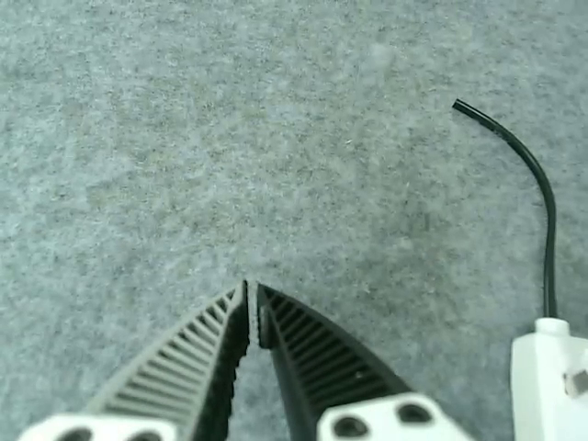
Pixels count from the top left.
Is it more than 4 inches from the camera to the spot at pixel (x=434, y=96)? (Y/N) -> Y
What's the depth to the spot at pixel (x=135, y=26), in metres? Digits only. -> 0.235
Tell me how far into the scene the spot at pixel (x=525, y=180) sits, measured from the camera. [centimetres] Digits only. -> 20.1
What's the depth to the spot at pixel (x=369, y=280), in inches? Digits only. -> 6.9
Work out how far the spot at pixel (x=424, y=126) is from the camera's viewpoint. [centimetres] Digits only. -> 21.3
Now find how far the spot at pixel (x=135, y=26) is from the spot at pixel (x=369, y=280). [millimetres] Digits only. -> 191
